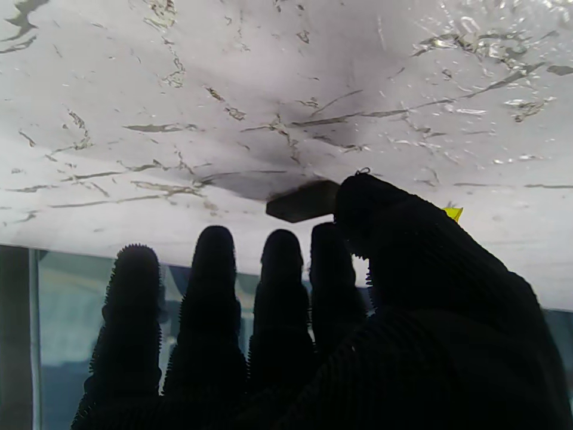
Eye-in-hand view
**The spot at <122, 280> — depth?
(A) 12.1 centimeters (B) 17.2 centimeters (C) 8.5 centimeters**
(A)

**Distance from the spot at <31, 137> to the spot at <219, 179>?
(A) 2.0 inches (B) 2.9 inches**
(B)

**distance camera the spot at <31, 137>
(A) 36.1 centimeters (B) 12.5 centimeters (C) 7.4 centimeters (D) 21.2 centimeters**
(B)

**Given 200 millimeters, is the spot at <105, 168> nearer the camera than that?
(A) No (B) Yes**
(B)

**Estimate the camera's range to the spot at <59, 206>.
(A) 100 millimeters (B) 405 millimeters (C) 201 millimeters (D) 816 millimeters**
(C)

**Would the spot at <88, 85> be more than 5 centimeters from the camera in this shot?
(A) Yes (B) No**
(A)

